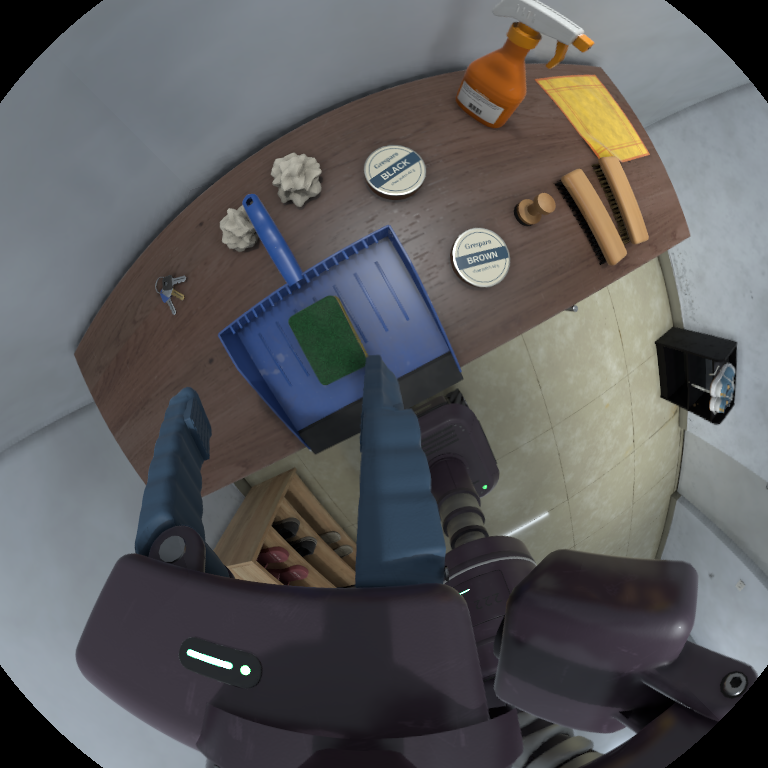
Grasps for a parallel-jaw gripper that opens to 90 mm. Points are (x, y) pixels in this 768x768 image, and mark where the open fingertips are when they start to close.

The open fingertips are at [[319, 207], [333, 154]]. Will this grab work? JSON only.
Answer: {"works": false, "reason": "slips"}

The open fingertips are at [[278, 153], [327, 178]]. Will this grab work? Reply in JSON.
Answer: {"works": true}

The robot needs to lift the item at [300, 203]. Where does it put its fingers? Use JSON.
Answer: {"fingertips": [[293, 208], [300, 150]]}

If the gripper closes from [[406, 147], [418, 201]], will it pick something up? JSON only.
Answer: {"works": true}

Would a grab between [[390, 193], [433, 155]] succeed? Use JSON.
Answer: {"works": false, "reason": "finger_hits_object"}

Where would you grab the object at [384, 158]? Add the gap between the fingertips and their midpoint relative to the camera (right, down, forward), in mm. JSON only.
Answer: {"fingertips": [[359, 173], [429, 179]], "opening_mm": 90, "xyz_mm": [13, -266, 299]}

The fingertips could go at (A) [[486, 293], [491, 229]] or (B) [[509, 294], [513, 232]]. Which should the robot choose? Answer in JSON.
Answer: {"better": "A", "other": "slips"}

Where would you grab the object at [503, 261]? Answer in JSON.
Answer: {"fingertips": [[462, 228], [492, 290]]}

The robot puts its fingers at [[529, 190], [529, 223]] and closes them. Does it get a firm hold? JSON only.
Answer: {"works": true}

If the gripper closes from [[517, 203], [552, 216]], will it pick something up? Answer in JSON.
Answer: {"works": true}

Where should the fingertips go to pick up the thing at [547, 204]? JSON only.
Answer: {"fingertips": [[525, 192], [545, 224]]}

